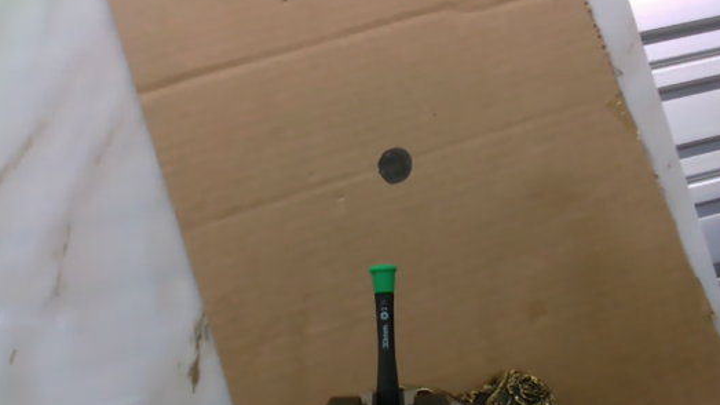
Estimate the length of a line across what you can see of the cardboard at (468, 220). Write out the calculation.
Real span ≈ 28.7 cm
Edges: (205, 302), (649, 165)
Apparent span = √((649 − 205)² + (302 − 165)²) = 465 px
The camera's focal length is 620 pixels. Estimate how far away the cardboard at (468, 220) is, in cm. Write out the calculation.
Depth = focal length × real span ÷ apparent span = 620 × 28.7 ÷ 465 = 38.3 cm
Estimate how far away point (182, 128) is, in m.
0.376
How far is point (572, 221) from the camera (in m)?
0.388
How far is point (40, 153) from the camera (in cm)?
37.2
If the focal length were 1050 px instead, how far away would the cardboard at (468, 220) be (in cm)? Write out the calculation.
Depth = focal length × real span ÷ apparent span = 1050 × 28.7 ÷ 465 = 64.8 cm
